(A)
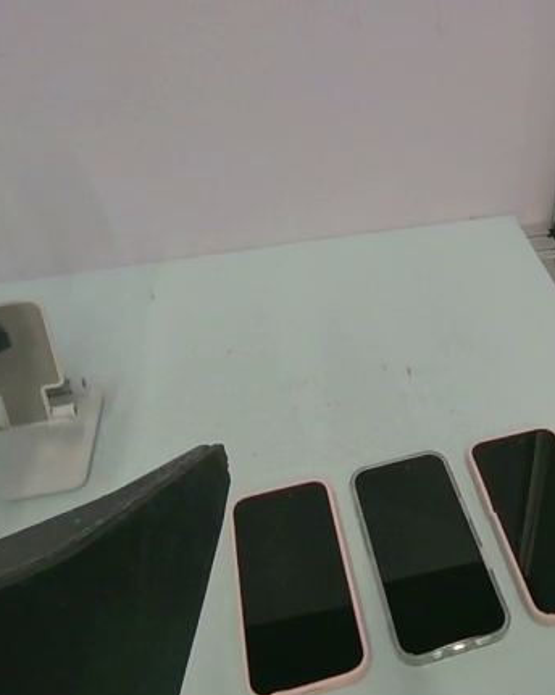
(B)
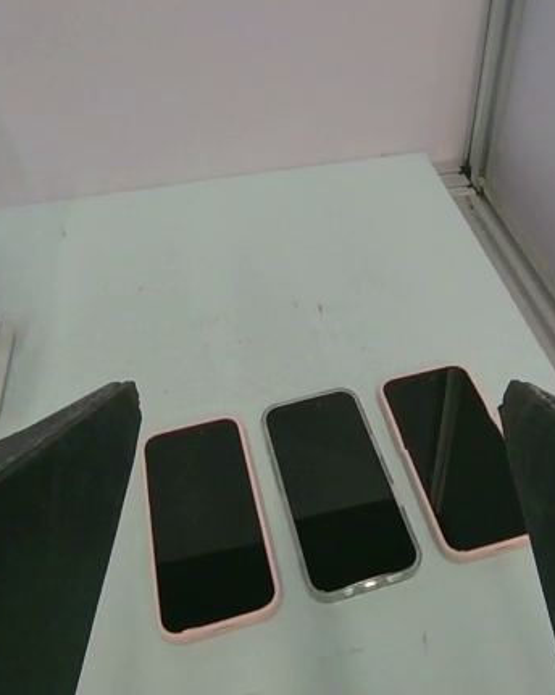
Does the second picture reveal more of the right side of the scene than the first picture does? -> Yes
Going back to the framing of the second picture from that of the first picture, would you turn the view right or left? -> Right
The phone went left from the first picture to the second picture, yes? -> Yes
